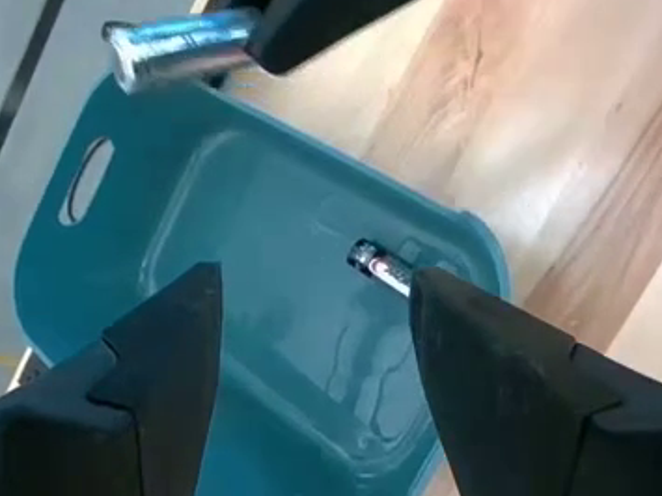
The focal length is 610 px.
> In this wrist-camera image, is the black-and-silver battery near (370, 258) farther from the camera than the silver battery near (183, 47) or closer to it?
farther
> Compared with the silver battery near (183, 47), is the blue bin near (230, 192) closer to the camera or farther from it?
farther
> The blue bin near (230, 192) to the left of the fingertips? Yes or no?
yes
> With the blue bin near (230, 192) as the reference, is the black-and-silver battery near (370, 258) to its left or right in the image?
right
